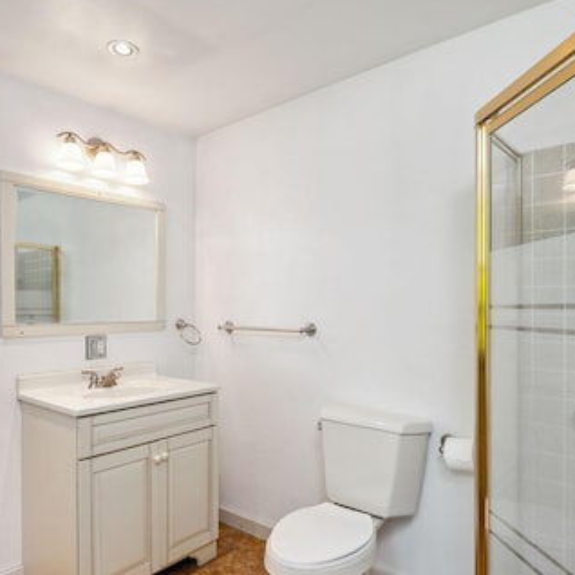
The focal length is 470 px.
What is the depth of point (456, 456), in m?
1.73
